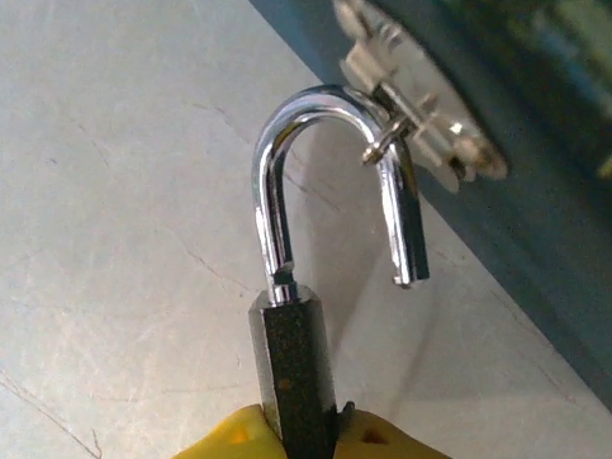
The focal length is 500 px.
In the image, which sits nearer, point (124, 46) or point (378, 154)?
point (378, 154)

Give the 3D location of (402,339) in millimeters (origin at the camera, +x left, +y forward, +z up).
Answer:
(-21, 108, -24)

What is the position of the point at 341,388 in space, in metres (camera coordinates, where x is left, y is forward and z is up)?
(-0.008, 0.109, -0.035)

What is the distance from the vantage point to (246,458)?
7.2 centimetres

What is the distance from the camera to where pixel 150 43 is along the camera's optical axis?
113 mm

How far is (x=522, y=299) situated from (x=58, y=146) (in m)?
0.108

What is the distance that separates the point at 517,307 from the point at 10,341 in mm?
117

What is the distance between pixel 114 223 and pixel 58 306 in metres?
0.024

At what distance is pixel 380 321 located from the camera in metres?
0.108

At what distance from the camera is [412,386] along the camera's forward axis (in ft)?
0.353

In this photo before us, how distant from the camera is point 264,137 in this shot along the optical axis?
0.079 meters

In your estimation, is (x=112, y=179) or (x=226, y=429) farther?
(x=112, y=179)

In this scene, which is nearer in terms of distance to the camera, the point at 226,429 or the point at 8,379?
the point at 226,429

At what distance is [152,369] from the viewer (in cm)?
11.3

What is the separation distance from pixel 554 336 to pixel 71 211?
0.358ft

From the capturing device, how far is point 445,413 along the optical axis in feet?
0.351

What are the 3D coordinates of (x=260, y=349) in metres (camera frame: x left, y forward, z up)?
(0.008, 0.085, -0.021)

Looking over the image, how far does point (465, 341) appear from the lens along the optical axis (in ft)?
0.350

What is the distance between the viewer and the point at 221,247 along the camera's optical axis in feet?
0.367
